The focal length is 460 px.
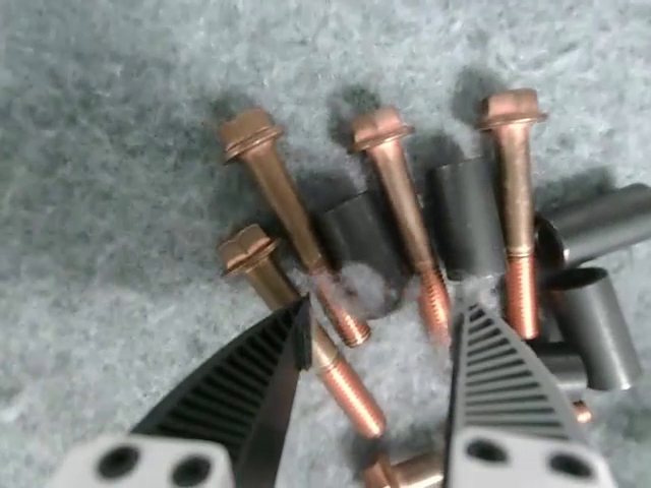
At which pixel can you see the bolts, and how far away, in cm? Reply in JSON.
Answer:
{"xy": [393, 193], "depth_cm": 13.1}

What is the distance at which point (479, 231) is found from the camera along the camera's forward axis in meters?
0.130

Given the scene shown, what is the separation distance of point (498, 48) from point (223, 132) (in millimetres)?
88

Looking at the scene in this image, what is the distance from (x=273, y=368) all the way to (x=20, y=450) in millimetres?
87

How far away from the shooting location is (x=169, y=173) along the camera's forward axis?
0.133 m

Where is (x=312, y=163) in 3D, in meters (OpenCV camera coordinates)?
(-0.004, -0.025, 0.137)

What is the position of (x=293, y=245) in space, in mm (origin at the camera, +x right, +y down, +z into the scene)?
(-9, 0, 134)

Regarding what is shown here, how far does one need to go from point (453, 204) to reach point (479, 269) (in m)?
0.020

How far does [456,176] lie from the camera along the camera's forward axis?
128mm

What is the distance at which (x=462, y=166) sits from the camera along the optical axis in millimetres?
128

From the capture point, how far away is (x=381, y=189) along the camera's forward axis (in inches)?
5.24

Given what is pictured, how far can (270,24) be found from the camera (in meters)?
0.133

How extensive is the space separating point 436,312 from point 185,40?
108 mm

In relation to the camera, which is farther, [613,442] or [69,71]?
[613,442]

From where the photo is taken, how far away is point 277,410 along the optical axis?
0.103 m

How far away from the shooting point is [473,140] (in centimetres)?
14.2
